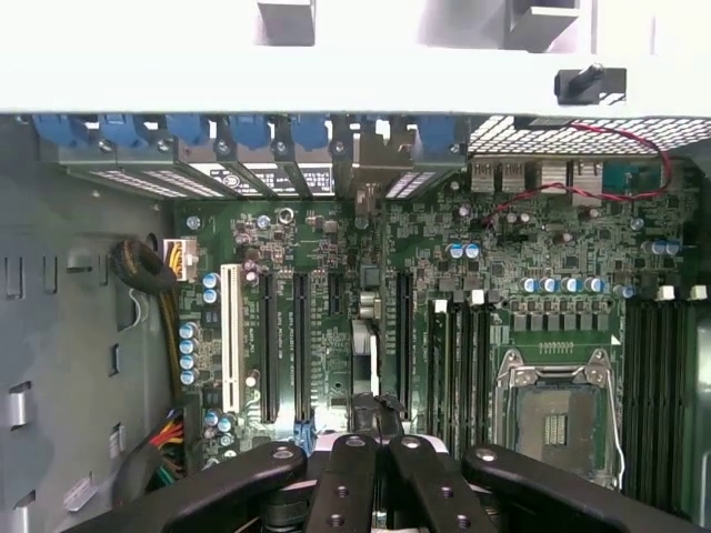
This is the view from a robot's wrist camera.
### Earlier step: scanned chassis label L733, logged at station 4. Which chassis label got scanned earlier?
L733

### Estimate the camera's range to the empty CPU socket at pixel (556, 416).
27.0 centimetres

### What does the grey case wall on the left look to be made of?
Sheet metal

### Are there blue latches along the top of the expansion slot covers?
Yes, there's a row of blue latches there.

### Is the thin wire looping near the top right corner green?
No, that wire is red.

